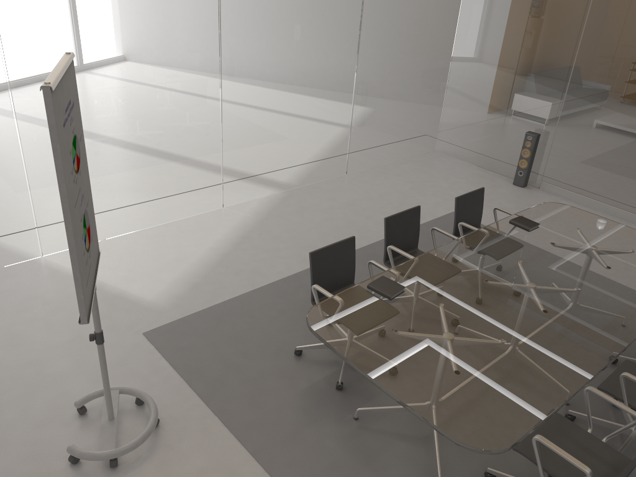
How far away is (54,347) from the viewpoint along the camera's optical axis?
152 inches

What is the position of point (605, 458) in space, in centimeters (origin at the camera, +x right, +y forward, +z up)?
(144, 277, -110)

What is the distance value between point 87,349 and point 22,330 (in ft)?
1.81

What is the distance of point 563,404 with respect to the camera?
2678 mm

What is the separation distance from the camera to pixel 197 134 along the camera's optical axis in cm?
544

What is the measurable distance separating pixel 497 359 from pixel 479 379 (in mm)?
217

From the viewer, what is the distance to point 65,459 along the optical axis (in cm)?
305

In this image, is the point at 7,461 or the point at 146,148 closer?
the point at 7,461

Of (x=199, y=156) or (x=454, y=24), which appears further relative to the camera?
(x=454, y=24)

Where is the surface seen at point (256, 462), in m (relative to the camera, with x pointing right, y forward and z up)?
(-0.35, 3.12, -1.27)

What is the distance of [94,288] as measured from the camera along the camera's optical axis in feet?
8.95

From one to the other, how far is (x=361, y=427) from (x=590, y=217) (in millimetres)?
2765

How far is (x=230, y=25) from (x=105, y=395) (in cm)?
361

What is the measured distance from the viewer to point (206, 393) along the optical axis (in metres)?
3.56

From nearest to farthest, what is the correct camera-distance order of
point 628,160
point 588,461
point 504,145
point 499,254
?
point 588,461
point 499,254
point 628,160
point 504,145

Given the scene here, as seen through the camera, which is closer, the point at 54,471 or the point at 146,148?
the point at 54,471

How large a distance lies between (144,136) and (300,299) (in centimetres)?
212

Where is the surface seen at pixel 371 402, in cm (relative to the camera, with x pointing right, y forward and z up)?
(35, 359, -107)

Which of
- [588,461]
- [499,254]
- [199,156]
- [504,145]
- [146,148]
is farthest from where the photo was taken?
[504,145]

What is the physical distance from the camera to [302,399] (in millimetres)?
3571

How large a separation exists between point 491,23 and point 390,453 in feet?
19.2

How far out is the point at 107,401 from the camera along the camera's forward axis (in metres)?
3.11

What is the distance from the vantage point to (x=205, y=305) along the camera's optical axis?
4407mm
